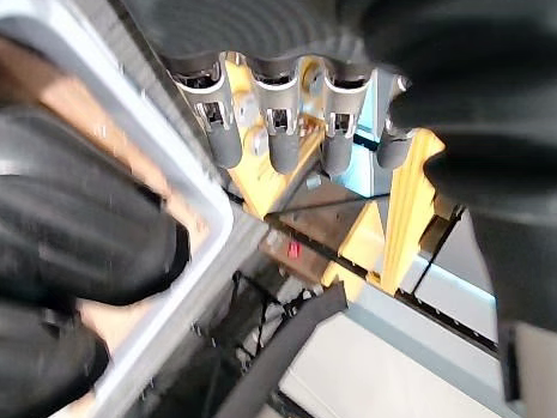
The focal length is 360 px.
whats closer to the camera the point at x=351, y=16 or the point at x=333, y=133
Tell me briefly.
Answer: Pretty sure it's the point at x=351, y=16.
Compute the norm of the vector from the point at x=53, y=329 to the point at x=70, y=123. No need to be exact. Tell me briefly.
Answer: That's roughly 19 centimeters.
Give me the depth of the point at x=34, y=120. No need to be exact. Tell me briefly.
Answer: Somewhere near 25 centimeters.
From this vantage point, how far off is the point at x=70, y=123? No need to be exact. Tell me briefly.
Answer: Approximately 29 centimeters.
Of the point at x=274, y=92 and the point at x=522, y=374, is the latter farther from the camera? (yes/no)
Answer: No
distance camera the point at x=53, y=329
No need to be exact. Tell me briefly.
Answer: It's about 34 centimeters away.
